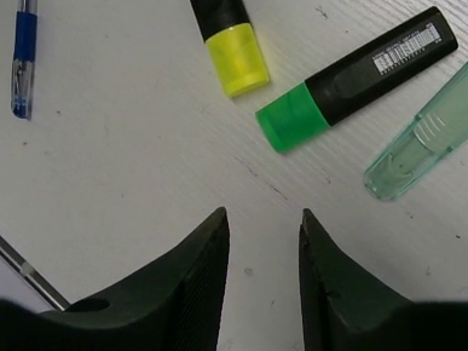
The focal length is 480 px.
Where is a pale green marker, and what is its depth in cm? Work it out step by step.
Position in the image: (440, 127)
Edges: (418, 113), (454, 149)
Size in the image = √((454 - 418)² + (149 - 113)²) = 51 px
Actual size ≈ 2.5 cm
Depth = focal length × actual size / size in the image = 480 × 2.5 / 51 = 23.5 cm
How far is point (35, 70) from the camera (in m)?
0.30
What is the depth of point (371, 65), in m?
0.23
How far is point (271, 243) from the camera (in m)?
0.27
